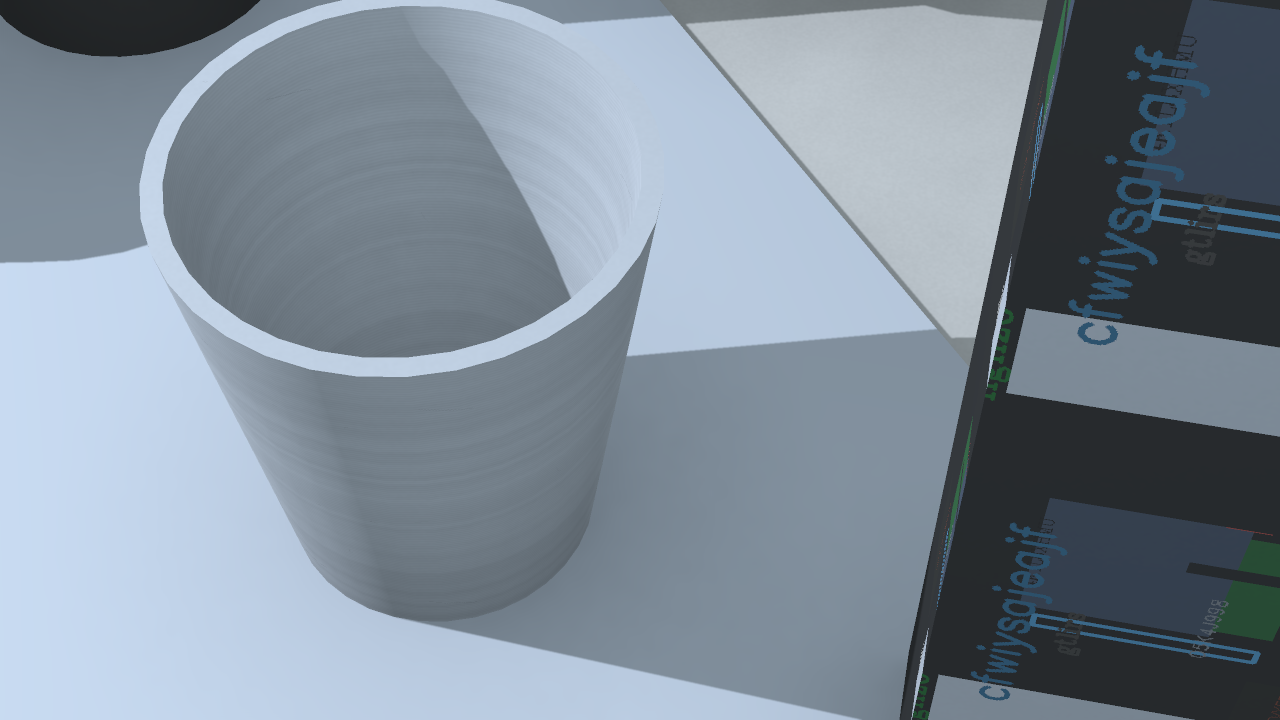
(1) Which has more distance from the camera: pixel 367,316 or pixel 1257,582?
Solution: pixel 367,316
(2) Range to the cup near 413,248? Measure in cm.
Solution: 32.5
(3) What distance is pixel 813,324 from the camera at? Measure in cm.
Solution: 35.5
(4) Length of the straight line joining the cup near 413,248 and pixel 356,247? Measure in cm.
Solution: 0.9
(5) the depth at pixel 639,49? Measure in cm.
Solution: 39.7
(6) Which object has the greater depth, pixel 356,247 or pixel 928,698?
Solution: pixel 356,247
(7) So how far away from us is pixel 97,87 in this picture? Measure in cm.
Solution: 39.0
